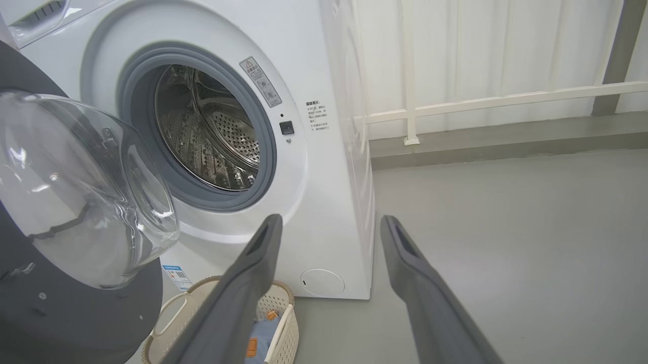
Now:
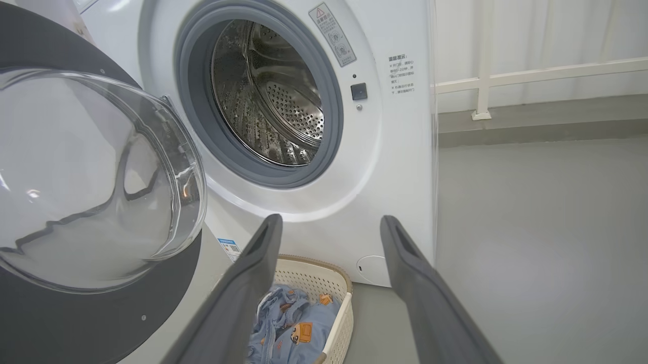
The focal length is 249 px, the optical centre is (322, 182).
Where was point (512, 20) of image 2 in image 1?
[430, 62]
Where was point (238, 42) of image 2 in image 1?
[183, 75]
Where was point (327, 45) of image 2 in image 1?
[257, 90]
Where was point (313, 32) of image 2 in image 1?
[245, 78]
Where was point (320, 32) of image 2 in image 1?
[251, 79]
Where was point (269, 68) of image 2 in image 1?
[214, 99]
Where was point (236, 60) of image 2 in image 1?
[180, 93]
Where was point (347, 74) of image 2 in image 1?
[276, 113]
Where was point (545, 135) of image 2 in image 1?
[463, 156]
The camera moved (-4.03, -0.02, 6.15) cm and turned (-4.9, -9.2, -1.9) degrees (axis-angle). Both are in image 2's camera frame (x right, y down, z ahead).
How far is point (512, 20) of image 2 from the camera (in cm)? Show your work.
In image 1: (430, 62)
Lens distortion: too large to triangulate
Depth by eye ≈ 82.7 cm
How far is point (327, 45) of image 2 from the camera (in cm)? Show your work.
In image 1: (257, 90)
Lens distortion: small
Without the rotation = (257, 90) rotated by (4.9, 9.2, 1.9) degrees = (300, 66)
Disparity in x = 300 - 327 = -27 px
Pixels from centre = 300 - 322 = -22 px
Depth = (focal length * move right - pixels from centre * move ahead) / disparity = (249 * (-4.03) - (-22) * 6.15) / (-27) = (-1003.47 - (-135.3)) / (-27) = -868.17 / (-27) = 32.2 cm
